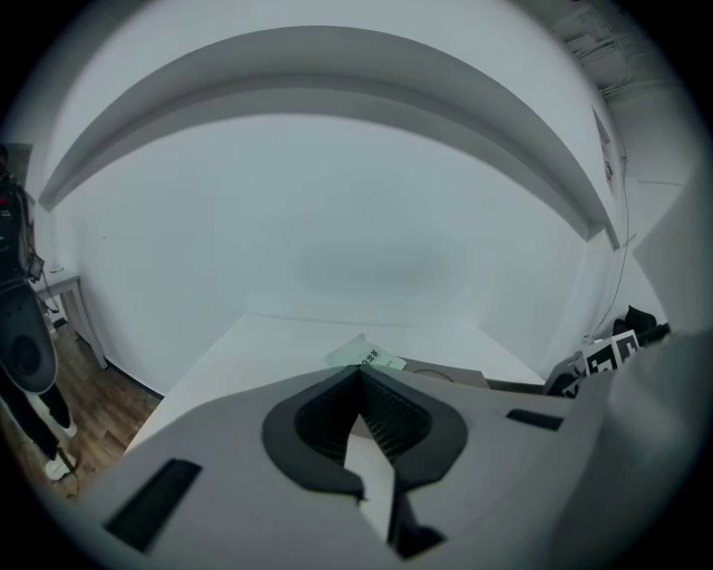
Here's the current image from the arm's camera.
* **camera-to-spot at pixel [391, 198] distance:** 39.7 centimetres.
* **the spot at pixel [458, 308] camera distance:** 51.4 centimetres.
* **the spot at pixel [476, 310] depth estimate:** 52.5 centimetres.
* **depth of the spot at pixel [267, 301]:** 44.5 centimetres.
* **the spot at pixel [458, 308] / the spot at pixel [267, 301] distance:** 59.9 centimetres.
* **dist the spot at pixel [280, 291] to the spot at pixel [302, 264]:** 10.1 centimetres.
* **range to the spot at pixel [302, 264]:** 42.5 centimetres.
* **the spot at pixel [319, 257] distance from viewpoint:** 42.4 centimetres.
